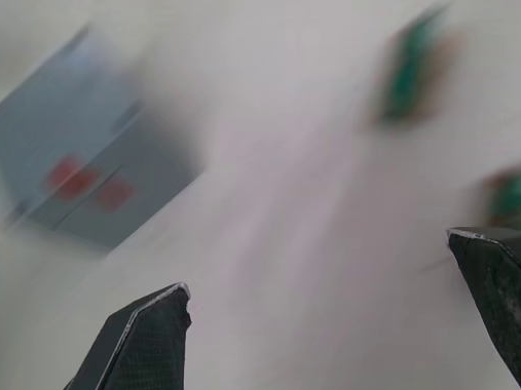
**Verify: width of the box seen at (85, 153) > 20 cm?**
No.

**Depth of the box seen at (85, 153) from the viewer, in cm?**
16

